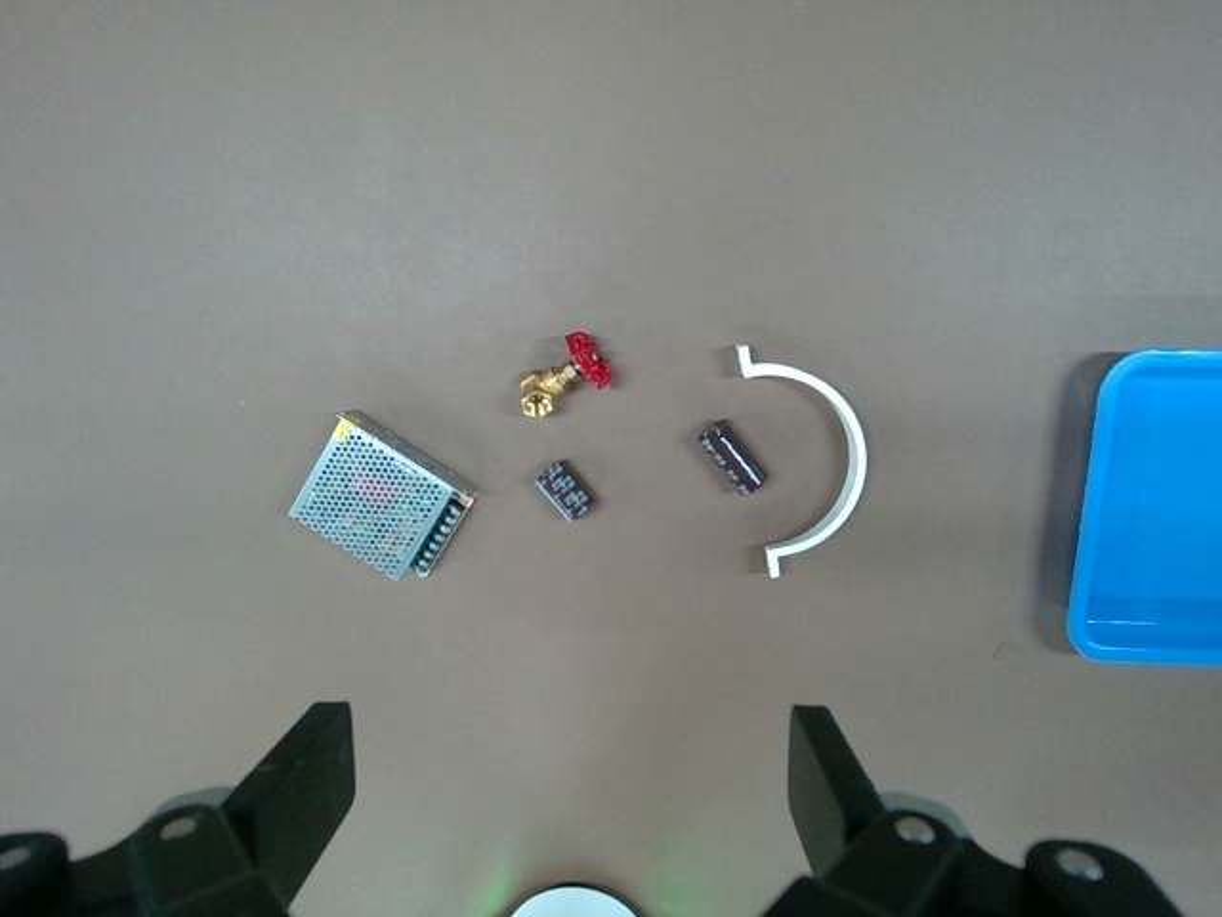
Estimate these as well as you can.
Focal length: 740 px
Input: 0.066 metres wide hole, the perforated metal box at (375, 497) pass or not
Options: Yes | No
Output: No
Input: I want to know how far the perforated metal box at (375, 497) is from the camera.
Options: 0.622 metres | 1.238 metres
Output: 0.622 metres
